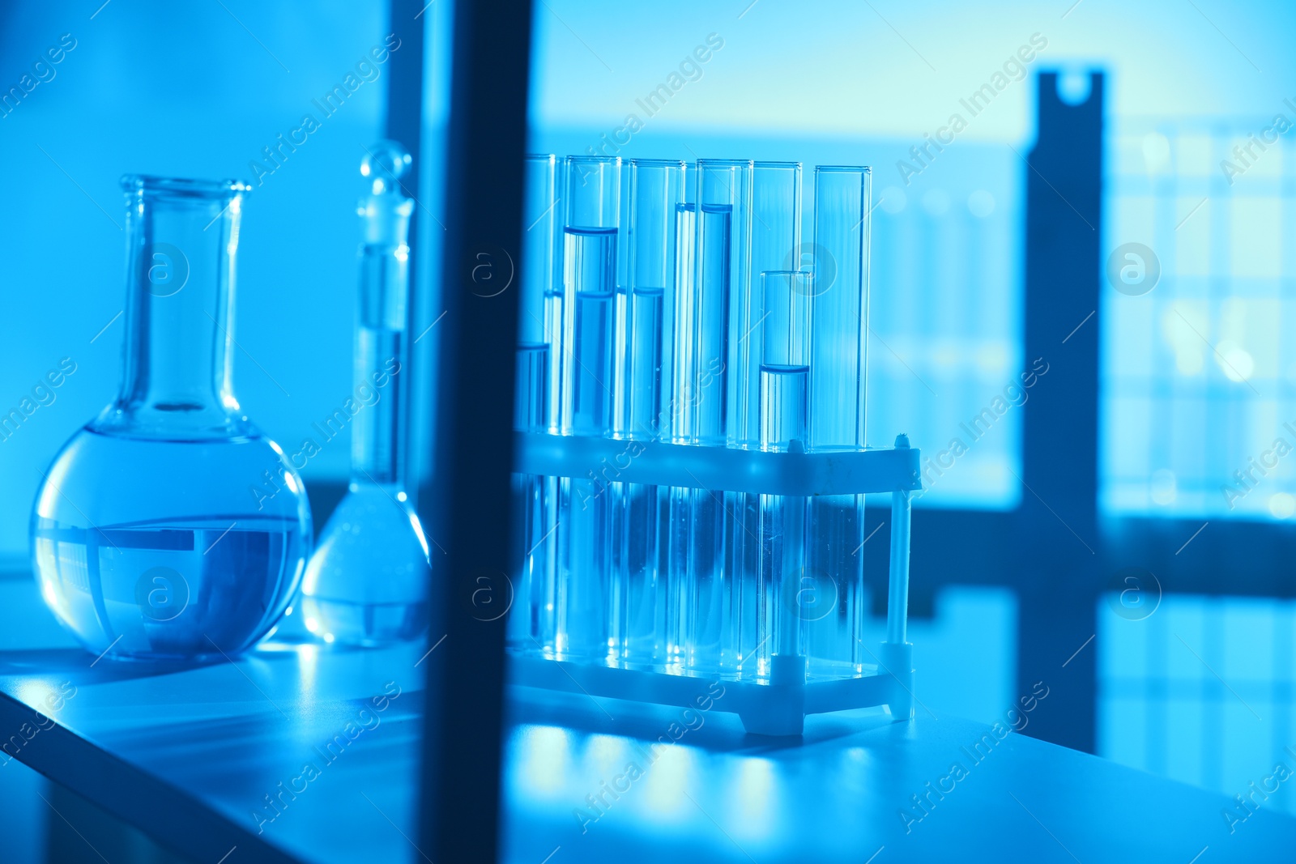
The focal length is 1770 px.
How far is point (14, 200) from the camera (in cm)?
81.5
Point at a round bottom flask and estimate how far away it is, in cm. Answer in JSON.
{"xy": [172, 461], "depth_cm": 56.9}
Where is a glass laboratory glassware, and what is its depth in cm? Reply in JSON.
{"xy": [710, 408], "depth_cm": 54.7}
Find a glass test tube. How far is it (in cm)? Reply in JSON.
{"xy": [840, 410], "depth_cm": 54.8}
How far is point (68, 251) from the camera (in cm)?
82.9
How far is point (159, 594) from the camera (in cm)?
56.0
